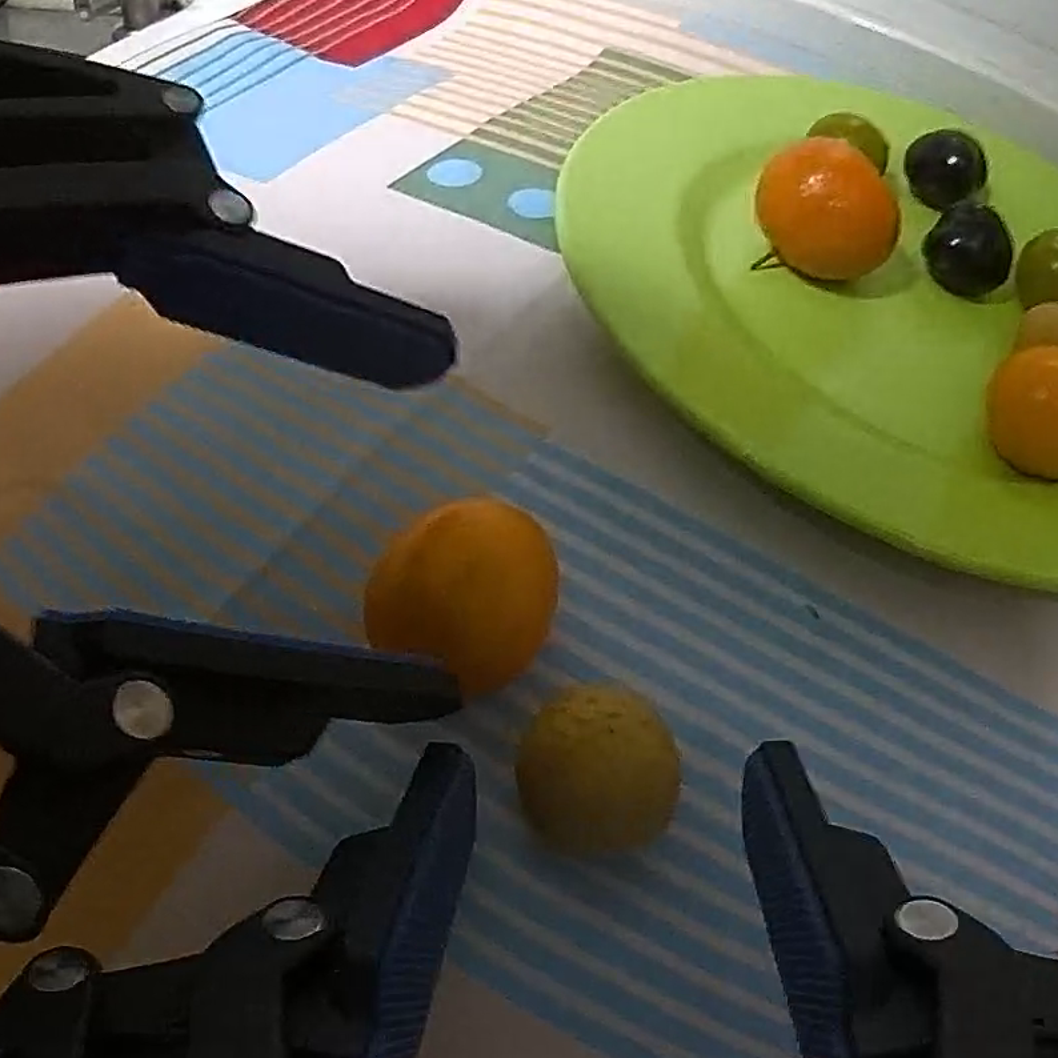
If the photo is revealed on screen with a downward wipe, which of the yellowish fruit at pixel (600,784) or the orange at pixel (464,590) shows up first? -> the orange
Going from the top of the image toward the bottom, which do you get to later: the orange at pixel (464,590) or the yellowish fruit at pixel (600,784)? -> the yellowish fruit
